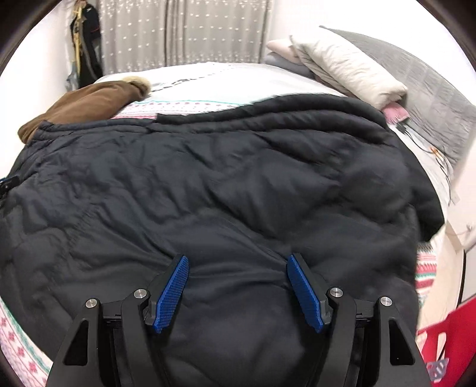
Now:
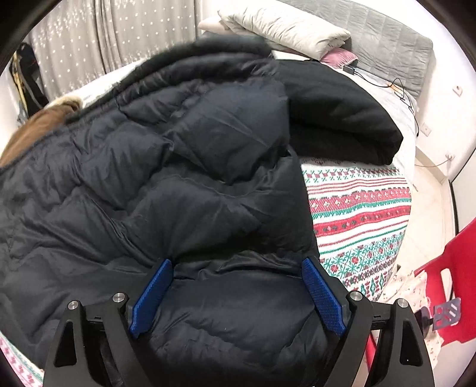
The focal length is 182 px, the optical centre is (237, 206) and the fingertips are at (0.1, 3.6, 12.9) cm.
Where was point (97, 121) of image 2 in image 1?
[226, 139]
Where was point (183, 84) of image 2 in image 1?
[335, 133]
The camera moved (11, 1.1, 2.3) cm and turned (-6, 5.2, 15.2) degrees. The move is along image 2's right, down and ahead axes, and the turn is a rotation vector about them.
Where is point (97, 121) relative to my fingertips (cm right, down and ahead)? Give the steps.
Match in image 1: (226, 139)
Lens distortion: too large to triangulate
Depth by eye ≈ 13.5 cm
Right of the camera ≈ -15.1 cm
Down from the camera ≈ -9.1 cm
Offset = (right, down, depth) - fingertips = (-15.1, -9.1, 13.5) - (0.1, 3.6, 12.9) = (-15.2, -12.7, 0.6) cm
If I closed now, would that point be between the fingertips? no
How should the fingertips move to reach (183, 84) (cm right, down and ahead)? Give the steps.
Match in image 1: (335, 133)
Lens distortion: too large to triangulate
Depth by eye ≈ 13.4 cm
Right of the camera ≈ -5.0 cm
Down from the camera ≈ -11.2 cm
Offset = (right, down, depth) - fingertips = (-5.0, -11.2, 13.4) - (0.1, 3.6, 12.9) = (-5.1, -14.8, 0.5) cm
If I closed now, would that point be between the fingertips? no
